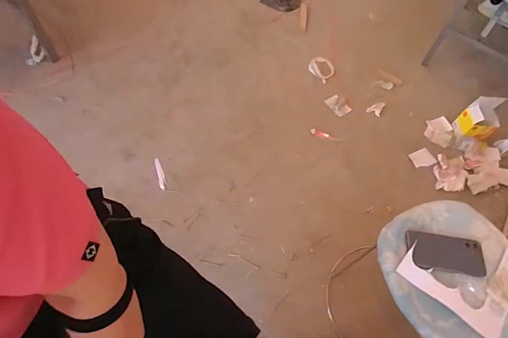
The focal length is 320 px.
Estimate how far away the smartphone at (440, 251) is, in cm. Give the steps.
Edges: (407, 248), (484, 259)
Actual size across the view ≈ 16.4 cm
Size in pixels = √((484 - 407)² + (259 - 248)²) = 78 px
Depth = focal length × actual size / size in pixels = 320 × 16.4 / 78 = 67.3 cm
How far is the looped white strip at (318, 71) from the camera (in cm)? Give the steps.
Edges: (312, 59), (332, 76)
Actual size across the view ≈ 12.7 cm
Size in pixels = √((332 - 312)² + (76 - 59)²) = 26 px
Depth = focal length × actual size / size in pixels = 320 × 12.7 / 26 = 156.3 cm
